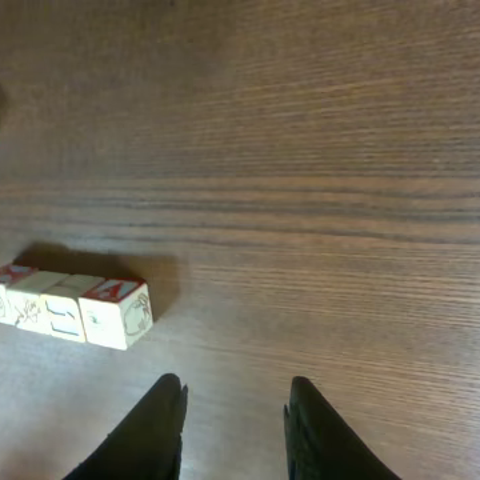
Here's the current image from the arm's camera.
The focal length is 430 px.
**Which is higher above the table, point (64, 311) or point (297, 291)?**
Point (64, 311).

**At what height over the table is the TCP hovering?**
12.7 centimeters.

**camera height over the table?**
19.6 centimeters.

